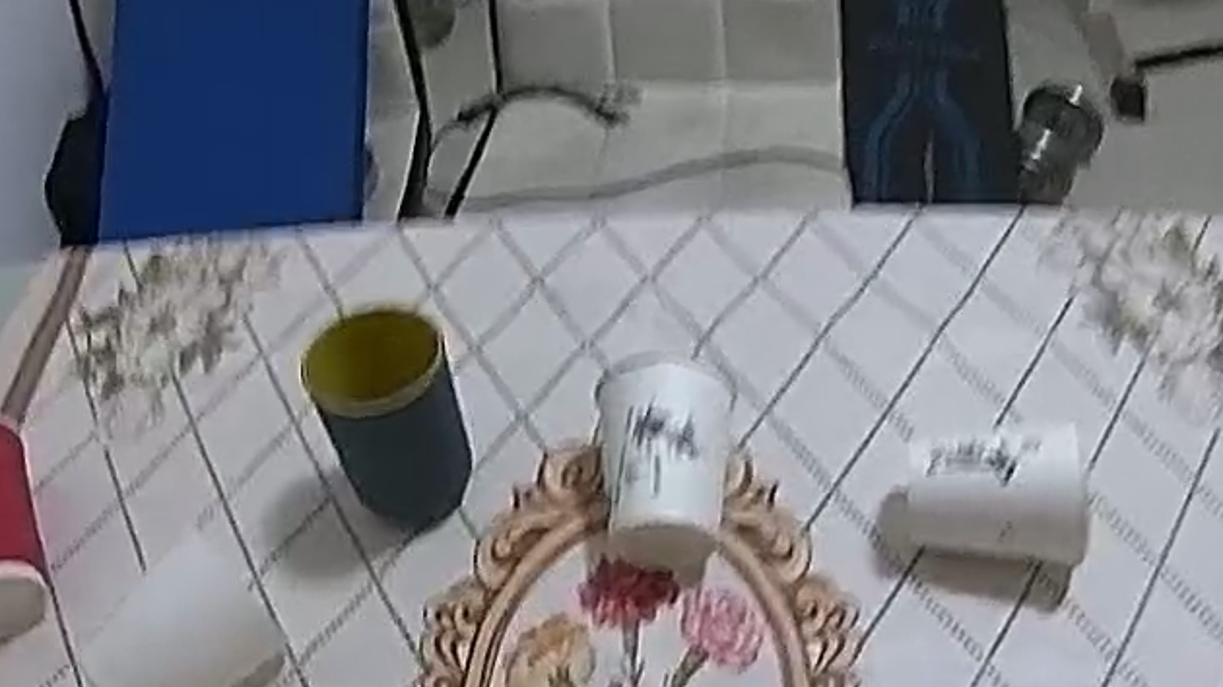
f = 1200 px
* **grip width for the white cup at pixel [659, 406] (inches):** 2.7
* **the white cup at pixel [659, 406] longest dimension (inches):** 4.5
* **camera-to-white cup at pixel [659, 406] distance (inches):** 25.5
